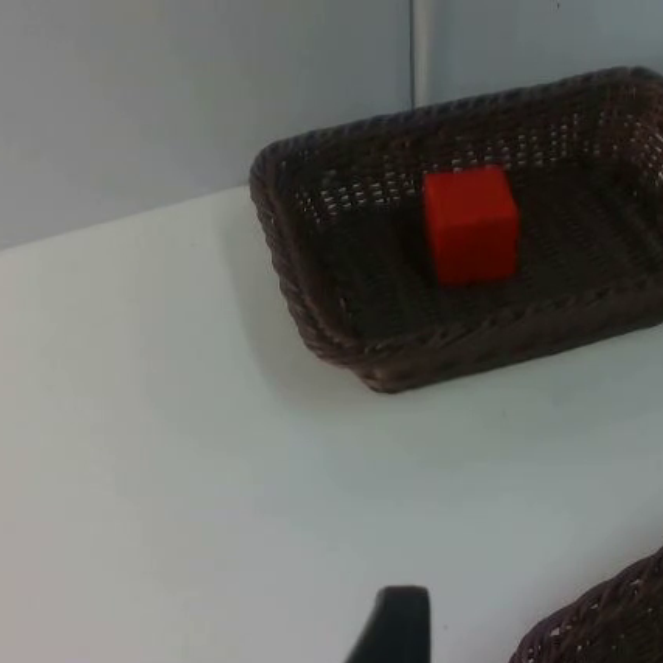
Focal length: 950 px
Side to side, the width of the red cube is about 6 cm.
